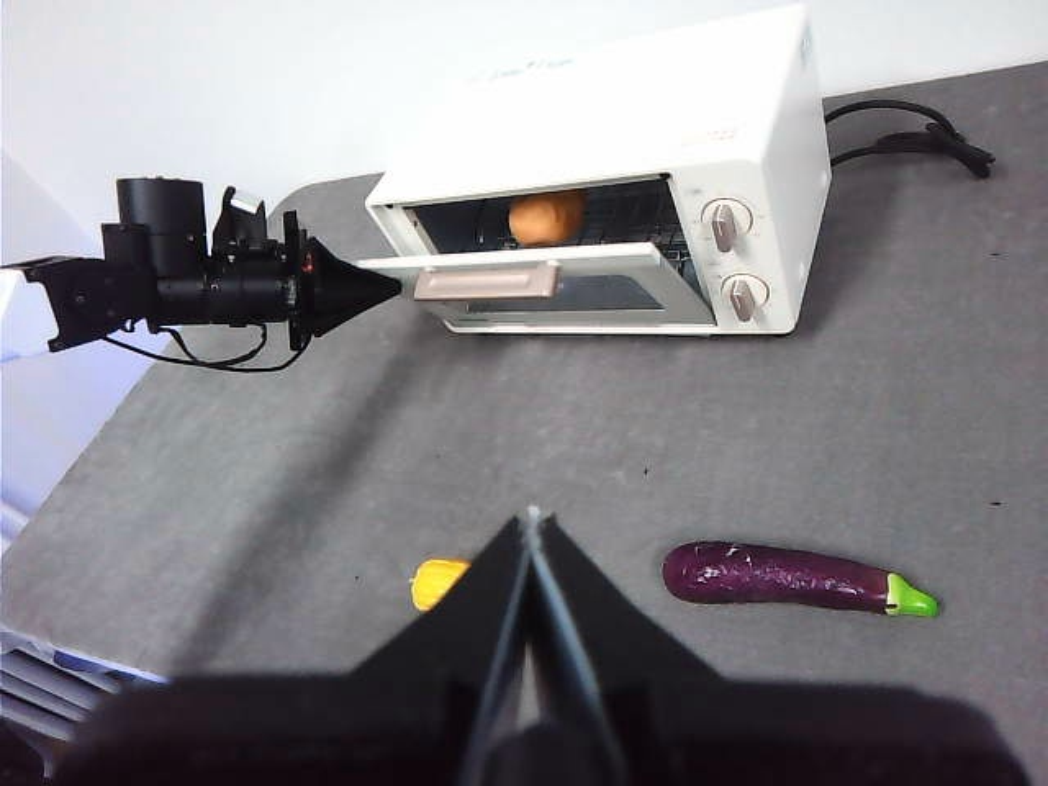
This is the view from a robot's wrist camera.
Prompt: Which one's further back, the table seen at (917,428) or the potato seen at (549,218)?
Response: potato

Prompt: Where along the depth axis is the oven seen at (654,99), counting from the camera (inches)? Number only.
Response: 23.1

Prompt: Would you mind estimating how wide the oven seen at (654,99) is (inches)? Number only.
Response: 9.8

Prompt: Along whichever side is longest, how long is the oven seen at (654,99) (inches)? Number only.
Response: 18.7

